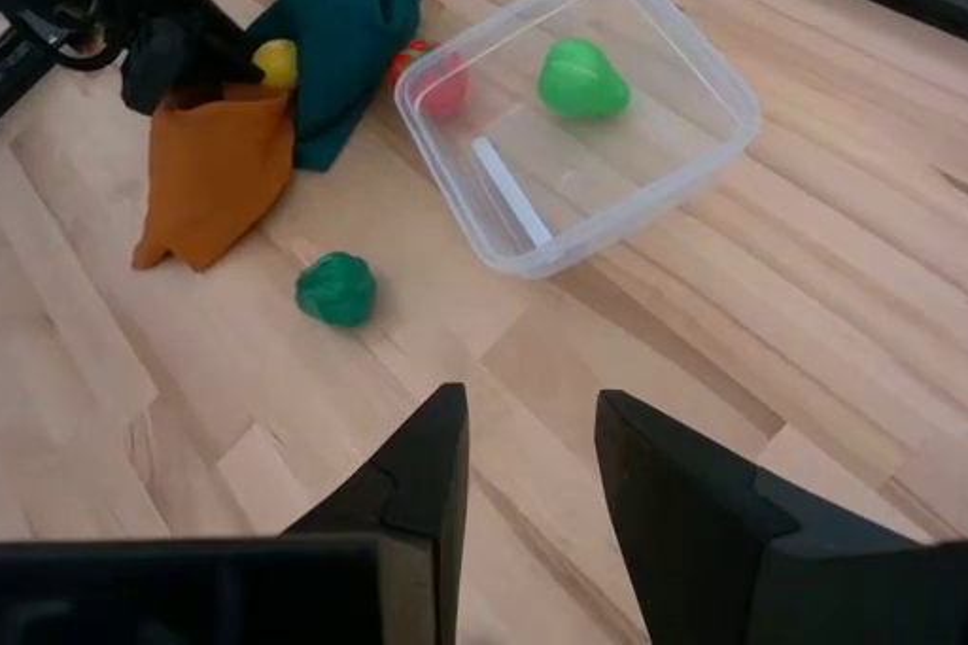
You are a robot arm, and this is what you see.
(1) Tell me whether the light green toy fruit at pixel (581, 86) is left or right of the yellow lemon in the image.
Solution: right
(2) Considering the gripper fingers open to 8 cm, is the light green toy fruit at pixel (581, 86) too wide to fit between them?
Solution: no
